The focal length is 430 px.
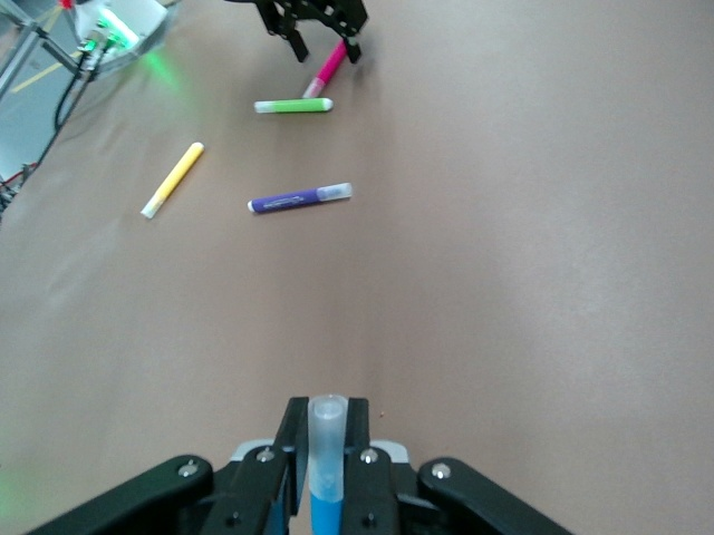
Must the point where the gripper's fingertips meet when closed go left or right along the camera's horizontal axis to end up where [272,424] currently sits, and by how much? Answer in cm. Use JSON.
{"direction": "left", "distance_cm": 6.4}

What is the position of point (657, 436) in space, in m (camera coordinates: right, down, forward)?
(0.179, 0.101, 0.257)

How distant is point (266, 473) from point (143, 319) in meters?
0.458

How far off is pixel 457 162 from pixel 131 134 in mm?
628

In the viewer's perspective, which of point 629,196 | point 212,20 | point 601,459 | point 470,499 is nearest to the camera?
point 470,499

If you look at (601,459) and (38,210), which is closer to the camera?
(601,459)

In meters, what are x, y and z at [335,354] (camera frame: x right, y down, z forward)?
(-0.021, 0.075, 0.376)

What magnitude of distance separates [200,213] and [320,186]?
0.181m

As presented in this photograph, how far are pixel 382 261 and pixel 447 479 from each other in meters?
0.304

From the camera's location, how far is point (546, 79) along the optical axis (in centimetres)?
42.7

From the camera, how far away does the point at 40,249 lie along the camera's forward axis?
2.303 feet

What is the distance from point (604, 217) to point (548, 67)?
0.193 meters

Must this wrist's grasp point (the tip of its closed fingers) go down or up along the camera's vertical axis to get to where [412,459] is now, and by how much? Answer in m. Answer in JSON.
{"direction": "down", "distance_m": 0.077}

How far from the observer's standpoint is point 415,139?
0.463 meters

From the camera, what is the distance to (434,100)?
0.481 metres

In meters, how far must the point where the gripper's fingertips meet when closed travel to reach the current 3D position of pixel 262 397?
0.241

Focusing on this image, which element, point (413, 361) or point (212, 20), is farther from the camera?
point (212, 20)

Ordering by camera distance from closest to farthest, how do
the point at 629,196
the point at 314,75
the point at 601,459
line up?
the point at 601,459
the point at 629,196
the point at 314,75

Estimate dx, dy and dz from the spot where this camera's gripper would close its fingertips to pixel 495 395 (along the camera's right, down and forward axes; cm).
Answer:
(10.8, 3.0, 14.3)

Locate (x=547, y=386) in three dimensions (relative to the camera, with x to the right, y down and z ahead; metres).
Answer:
(0.129, 0.081, 0.296)

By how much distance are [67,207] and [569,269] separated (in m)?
0.782

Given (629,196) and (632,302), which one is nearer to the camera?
(632,302)

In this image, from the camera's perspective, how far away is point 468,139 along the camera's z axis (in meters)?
0.433

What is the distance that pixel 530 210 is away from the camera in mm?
365

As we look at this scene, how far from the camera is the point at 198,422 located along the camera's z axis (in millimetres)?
402

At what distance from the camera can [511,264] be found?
34.9 cm

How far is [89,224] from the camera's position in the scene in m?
0.671
